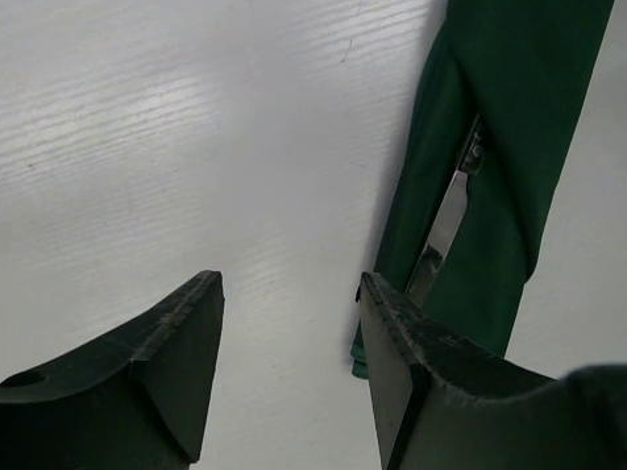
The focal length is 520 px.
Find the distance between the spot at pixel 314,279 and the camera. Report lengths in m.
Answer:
0.278 m
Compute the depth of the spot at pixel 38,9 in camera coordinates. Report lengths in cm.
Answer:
22.5 cm
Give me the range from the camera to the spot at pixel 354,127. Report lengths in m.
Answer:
0.259 m
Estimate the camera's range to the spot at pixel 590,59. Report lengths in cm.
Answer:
24.8 cm
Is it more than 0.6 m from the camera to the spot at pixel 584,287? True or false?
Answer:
false
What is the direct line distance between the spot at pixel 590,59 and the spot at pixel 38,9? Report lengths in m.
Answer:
0.259 m
